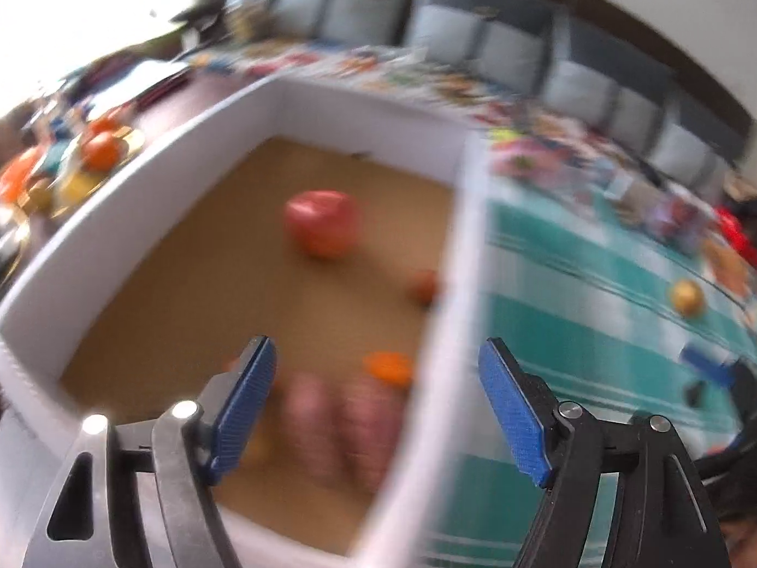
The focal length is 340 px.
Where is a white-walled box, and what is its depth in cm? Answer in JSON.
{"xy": [123, 196], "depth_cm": 23.5}
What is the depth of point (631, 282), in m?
0.405
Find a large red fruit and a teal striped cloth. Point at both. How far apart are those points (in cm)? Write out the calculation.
Large red fruit: pixel (320, 221), depth ≈ 29.5 cm
Teal striped cloth: pixel (587, 305), depth ≈ 35.9 cm
Offset in the image plane ≈ 32.7 cm
Depth offset = 35.9 − 29.5 = 6.4 cm
Distance = √(offset in the image plane² + depth offset²) = √(32.7² + 6.4²) = 33.3 cm
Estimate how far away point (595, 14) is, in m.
0.921
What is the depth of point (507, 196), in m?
0.480
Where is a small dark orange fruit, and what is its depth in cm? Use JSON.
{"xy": [425, 285], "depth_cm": 30.6}
